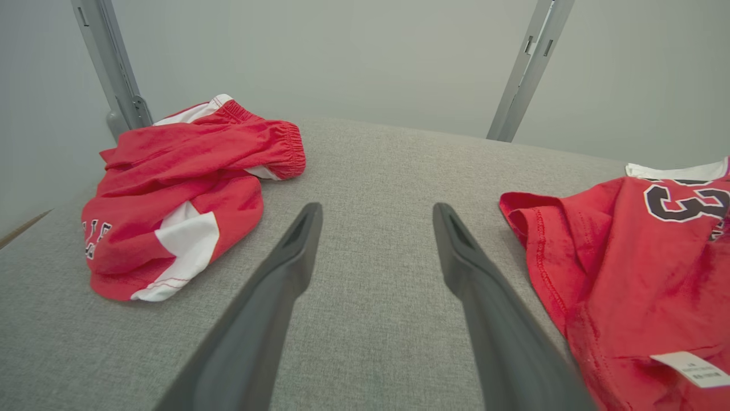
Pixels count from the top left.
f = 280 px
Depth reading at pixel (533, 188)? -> 32.1cm
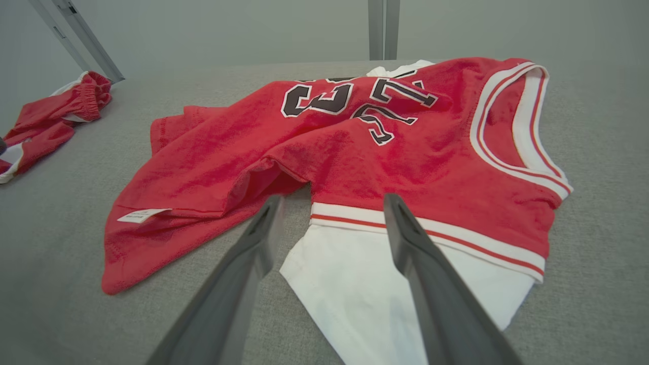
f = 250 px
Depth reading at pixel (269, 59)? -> 76.2cm
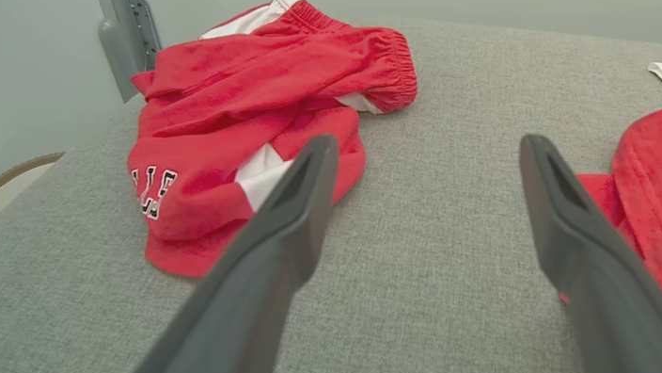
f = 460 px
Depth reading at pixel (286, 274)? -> 8.1cm
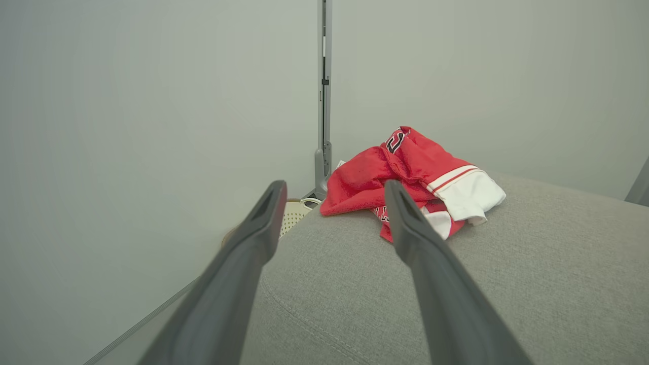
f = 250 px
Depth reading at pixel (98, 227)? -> 39.8cm
